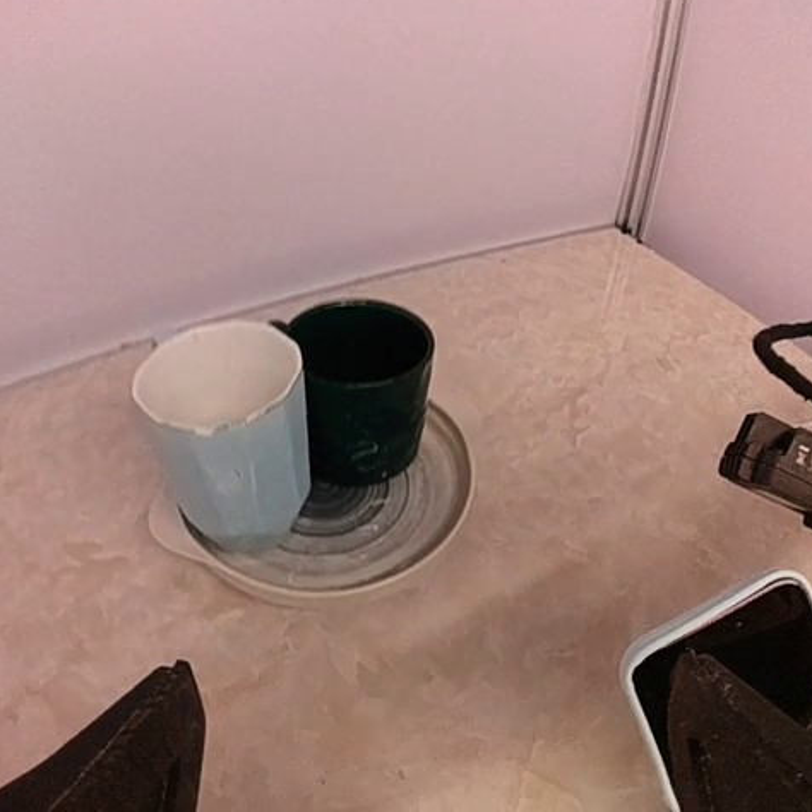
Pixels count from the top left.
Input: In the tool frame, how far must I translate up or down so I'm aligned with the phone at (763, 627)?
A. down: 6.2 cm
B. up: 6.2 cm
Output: A
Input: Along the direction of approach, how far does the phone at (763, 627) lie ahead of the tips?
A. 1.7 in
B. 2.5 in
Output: B
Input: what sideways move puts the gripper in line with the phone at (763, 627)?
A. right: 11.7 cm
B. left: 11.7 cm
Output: A
